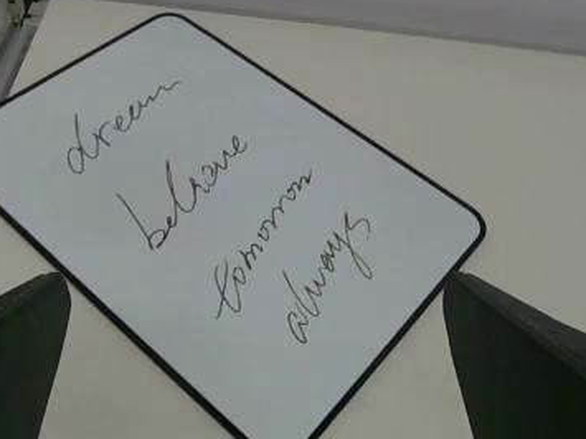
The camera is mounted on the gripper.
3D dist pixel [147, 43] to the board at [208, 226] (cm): 24
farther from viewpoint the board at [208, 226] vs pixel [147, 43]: pixel [147, 43]
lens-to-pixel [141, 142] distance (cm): 59
